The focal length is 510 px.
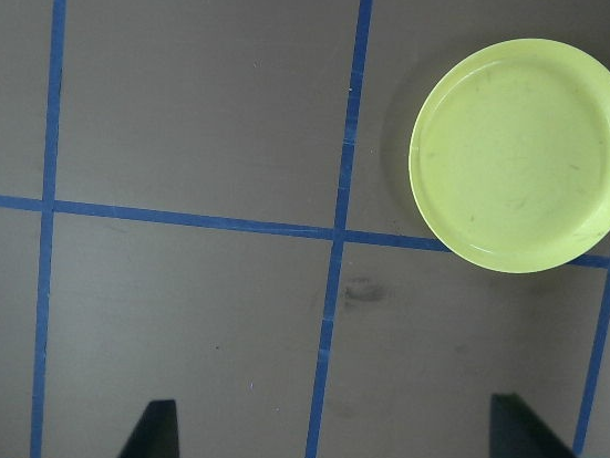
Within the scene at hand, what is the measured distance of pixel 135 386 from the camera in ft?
1.468

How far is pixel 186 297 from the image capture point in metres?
0.436

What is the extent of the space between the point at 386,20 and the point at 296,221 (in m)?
0.178

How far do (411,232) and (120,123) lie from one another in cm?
25.7

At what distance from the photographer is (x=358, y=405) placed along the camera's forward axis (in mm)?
456

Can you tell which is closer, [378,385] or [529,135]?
[529,135]

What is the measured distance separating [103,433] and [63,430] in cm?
3.5

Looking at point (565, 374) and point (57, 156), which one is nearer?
point (57, 156)

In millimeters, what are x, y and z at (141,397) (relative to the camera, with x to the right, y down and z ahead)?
(-144, 148, 449)

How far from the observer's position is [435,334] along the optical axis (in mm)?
447

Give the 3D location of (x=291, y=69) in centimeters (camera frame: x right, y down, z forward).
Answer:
(-1.1, -12.9, 41.0)

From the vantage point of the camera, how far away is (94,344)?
44.1cm

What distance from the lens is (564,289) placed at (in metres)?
0.444

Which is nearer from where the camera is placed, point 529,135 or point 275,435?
point 529,135

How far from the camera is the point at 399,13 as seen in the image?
406mm

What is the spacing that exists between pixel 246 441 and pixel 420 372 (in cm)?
16.6

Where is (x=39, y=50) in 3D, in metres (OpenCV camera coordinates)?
(-0.213, -0.143, 0.402)

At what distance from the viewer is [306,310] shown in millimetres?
441

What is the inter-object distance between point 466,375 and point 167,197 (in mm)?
300

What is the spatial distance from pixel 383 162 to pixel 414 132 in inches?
1.36

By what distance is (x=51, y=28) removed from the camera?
399 millimetres
